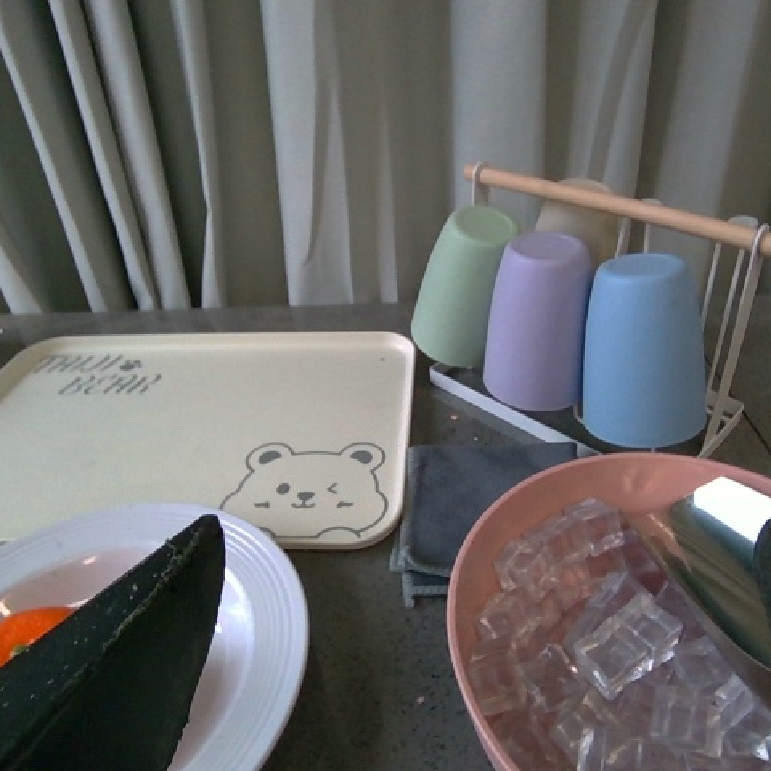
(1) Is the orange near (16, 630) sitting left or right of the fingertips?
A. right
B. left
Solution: B. left
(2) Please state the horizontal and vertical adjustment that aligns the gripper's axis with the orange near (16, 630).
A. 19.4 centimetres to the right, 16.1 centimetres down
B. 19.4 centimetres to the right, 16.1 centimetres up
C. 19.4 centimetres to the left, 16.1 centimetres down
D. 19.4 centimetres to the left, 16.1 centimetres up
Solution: C. 19.4 centimetres to the left, 16.1 centimetres down
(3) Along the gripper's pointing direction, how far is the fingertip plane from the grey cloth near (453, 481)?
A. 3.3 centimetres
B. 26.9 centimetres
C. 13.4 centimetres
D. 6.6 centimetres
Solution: B. 26.9 centimetres
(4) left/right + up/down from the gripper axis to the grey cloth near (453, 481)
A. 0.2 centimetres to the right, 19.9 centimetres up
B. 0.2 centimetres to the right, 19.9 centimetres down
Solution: B. 0.2 centimetres to the right, 19.9 centimetres down
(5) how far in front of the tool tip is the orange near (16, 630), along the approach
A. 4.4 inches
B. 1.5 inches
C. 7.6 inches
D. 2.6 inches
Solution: A. 4.4 inches
